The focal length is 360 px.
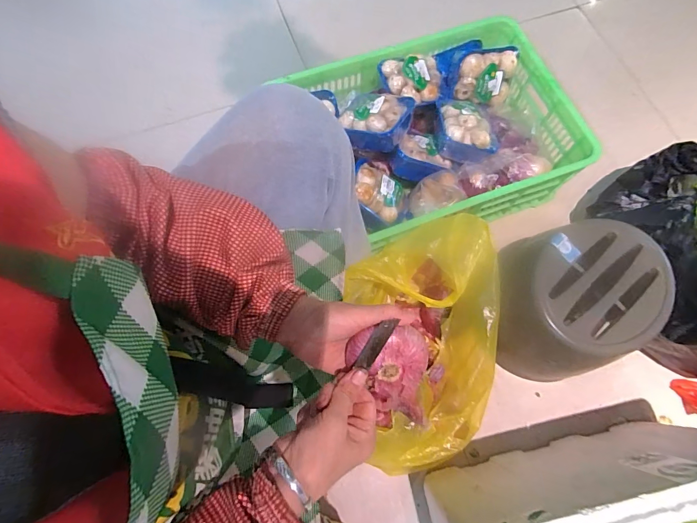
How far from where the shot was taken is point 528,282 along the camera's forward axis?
58.1cm

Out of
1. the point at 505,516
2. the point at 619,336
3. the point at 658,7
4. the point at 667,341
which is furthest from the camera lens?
the point at 658,7

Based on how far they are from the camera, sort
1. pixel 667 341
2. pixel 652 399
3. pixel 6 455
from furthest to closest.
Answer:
1. pixel 652 399
2. pixel 667 341
3. pixel 6 455

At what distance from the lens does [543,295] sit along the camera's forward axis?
22.36 inches

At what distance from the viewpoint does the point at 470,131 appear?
70.0 centimetres

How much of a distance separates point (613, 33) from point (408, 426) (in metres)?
1.217

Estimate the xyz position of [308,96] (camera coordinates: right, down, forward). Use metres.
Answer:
(-0.042, -0.172, 0.372)

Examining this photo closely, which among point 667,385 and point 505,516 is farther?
point 667,385

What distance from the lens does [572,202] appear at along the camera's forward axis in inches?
33.32

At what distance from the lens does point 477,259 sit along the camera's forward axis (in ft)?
1.903

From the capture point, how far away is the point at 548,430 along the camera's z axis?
2.233ft

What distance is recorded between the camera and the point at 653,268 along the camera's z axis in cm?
58.0

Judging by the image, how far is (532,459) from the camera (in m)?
0.613

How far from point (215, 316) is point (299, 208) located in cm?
14.2

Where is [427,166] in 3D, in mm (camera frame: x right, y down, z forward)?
(160, -194, 726)

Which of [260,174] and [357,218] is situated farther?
[357,218]

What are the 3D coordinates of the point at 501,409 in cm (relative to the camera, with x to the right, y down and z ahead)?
(29.7, 28.7, 69.1)

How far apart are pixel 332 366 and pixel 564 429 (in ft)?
1.840

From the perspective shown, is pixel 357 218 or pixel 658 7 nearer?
pixel 357 218

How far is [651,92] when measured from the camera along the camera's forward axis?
97.5cm

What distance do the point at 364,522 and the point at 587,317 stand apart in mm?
527

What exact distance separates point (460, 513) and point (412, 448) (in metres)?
0.146

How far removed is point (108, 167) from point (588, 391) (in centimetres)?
87.0
